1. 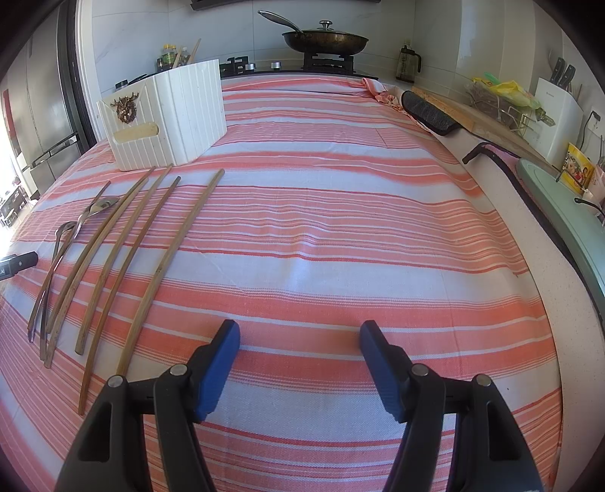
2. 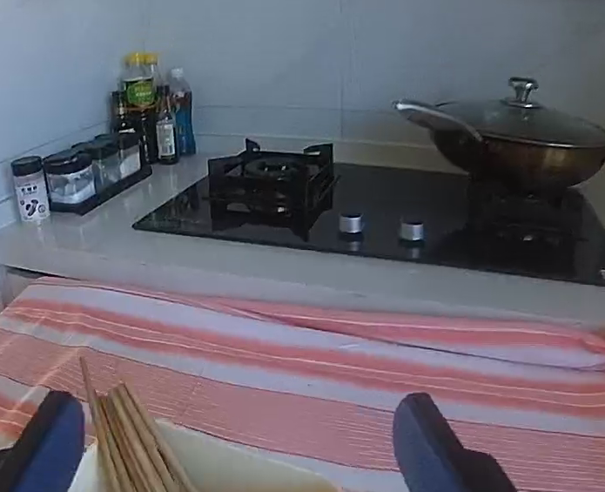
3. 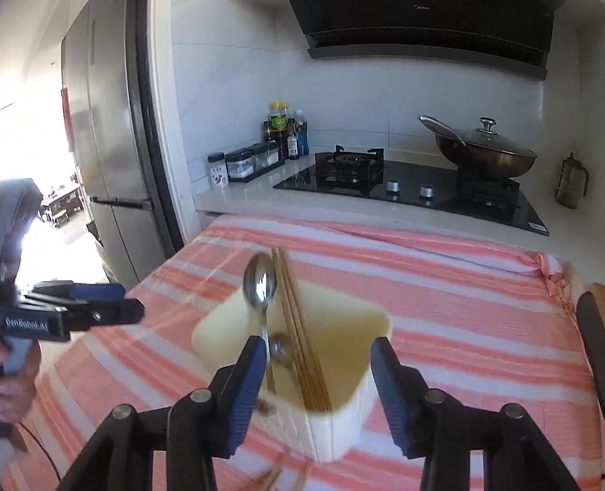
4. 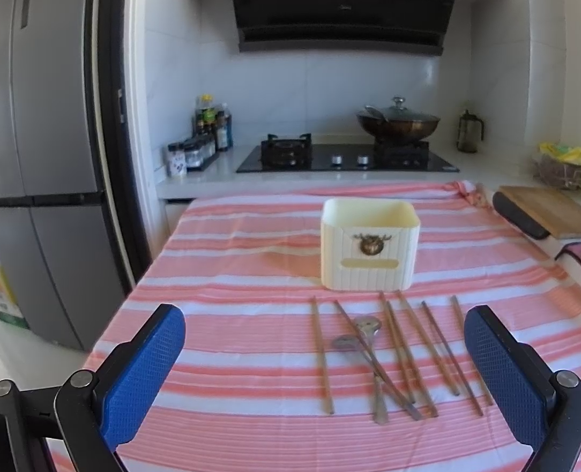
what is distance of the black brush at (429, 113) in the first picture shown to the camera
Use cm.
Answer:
29.9 cm.
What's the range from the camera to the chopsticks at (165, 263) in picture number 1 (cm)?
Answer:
14.7 cm.
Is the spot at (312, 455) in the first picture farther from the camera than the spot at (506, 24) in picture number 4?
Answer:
No.
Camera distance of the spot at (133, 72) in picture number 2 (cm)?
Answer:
110.6 cm.
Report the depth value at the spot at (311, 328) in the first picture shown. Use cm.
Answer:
12.1 cm.
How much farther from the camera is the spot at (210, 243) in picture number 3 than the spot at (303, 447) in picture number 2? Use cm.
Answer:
18.6 cm.
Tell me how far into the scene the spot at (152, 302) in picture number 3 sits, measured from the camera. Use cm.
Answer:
46.8 cm.
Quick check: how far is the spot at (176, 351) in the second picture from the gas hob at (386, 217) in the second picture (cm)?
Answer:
39.7 cm.
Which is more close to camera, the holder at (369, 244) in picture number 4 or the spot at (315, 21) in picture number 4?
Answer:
The holder at (369, 244) in picture number 4.
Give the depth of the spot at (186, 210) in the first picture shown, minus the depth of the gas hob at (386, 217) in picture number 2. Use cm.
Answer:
-64.2 cm.
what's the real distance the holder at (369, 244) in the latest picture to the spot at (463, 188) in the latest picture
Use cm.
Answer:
56.5 cm.
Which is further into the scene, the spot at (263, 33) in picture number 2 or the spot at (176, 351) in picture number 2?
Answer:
The spot at (263, 33) in picture number 2.
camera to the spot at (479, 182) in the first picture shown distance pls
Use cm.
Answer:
20.0 cm.
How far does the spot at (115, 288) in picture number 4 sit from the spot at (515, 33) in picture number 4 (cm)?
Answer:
175.3 cm.
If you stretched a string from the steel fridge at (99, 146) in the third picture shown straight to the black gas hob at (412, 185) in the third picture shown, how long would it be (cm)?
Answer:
121.7 cm.
